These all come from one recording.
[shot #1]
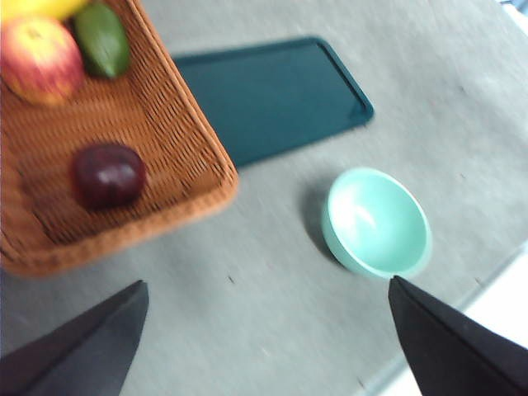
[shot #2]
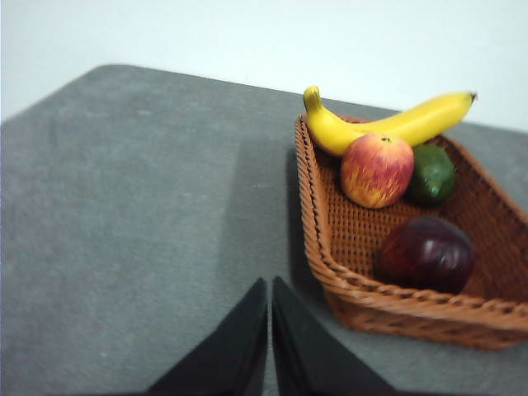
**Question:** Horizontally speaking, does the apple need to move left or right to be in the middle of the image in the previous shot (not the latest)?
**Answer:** right

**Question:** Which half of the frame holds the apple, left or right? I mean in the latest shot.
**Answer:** right

